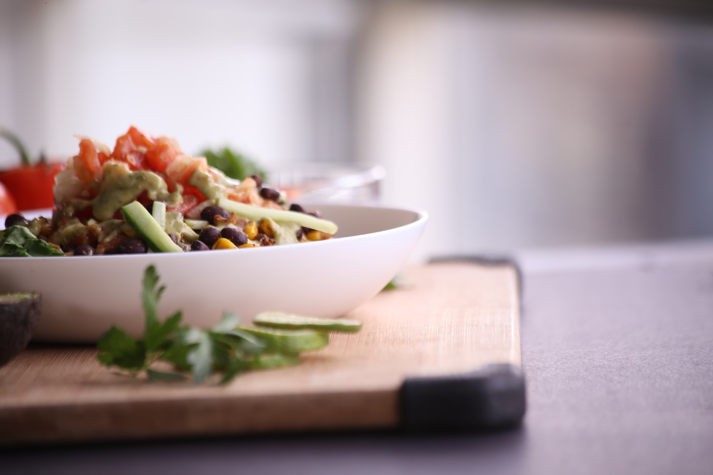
Ranking the clear glass container and the green leafy garnish seen at <199, 344> by distance from the camera, which comes out farther?

clear glass container

Can u tell how long the green leafy garnish seen at <199, 344> is
Give it in mm. No need to be exact. Number only.

91

